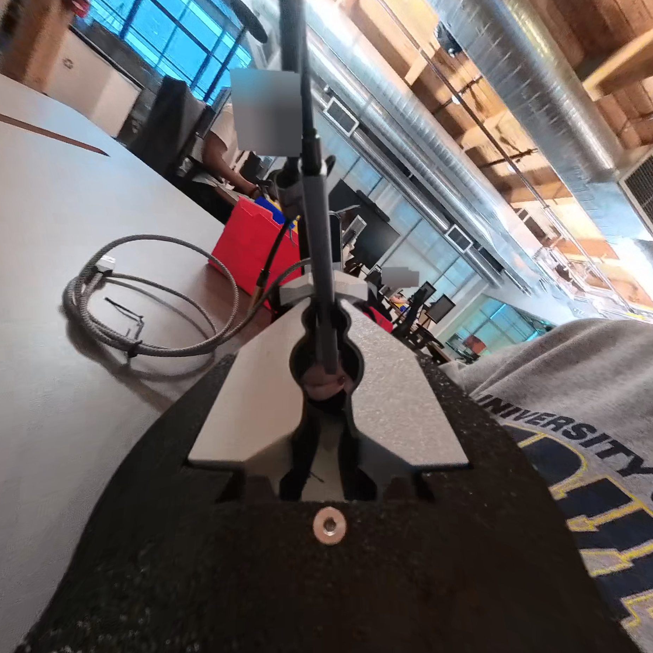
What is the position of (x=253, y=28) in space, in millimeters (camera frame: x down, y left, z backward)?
(-2831, 694, -2718)

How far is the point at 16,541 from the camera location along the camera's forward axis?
3.58 inches

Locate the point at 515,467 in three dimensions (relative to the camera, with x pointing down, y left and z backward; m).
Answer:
(0.031, -0.042, -0.063)

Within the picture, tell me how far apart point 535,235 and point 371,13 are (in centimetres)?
413.9

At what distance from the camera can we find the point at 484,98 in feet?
12.216

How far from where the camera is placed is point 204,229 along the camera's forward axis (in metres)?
0.542

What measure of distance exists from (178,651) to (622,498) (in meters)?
0.285

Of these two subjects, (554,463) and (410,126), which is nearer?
(554,463)

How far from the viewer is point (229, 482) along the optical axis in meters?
0.060

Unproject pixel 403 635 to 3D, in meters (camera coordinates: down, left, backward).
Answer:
(0.042, -0.010, -0.038)

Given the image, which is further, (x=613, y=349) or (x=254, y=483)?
(x=613, y=349)

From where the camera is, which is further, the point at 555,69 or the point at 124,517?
the point at 555,69

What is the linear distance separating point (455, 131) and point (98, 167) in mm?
5710

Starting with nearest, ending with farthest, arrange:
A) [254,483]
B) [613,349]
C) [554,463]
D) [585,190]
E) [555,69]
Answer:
[254,483]
[554,463]
[613,349]
[555,69]
[585,190]

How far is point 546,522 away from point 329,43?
17.991 ft

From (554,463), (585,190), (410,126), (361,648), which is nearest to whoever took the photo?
(361,648)

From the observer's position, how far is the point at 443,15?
6.945 feet

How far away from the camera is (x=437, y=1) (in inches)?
80.96

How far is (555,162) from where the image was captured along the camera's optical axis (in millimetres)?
2523

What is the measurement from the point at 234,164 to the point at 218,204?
0.430 m

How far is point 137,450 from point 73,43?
16.377 feet

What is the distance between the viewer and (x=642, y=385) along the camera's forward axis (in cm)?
25.1

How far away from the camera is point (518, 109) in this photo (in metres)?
2.331
